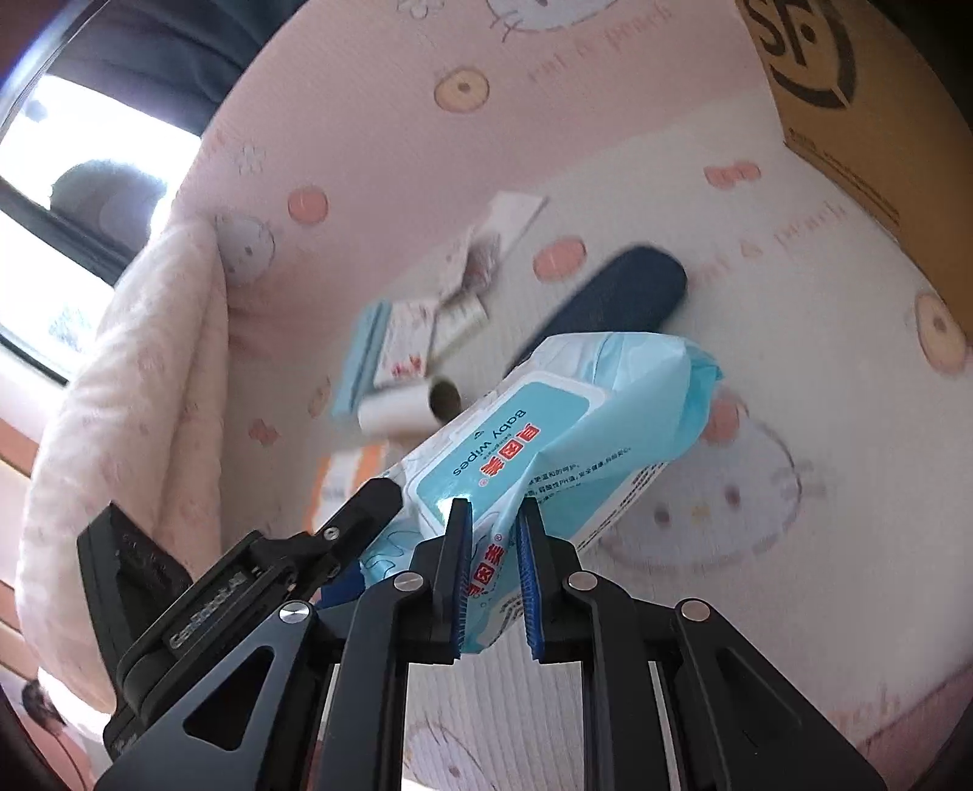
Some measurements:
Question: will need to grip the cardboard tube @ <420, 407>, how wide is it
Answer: 1.7 inches

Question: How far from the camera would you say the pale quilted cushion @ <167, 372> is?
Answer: 12.3 inches

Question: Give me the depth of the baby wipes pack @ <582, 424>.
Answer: 4.8 inches

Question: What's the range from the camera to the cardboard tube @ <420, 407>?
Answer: 12.2 inches

